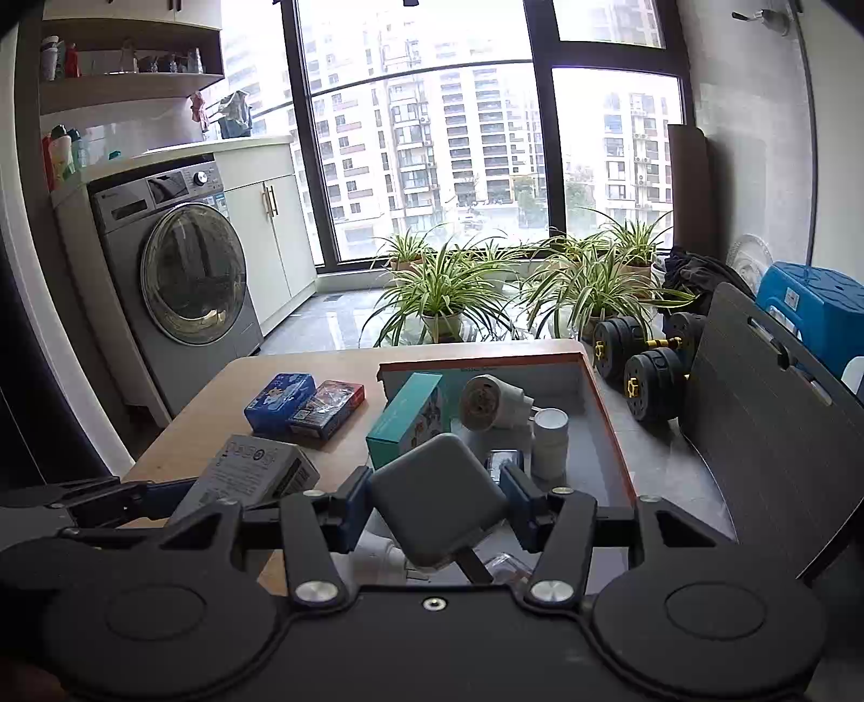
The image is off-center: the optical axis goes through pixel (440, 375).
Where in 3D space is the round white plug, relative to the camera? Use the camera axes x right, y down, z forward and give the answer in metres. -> [0.051, 0.022, 0.375]
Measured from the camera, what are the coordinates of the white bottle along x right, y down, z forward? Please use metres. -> [0.092, 0.051, 0.311]
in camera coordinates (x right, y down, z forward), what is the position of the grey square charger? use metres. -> [0.001, 0.036, 0.119]
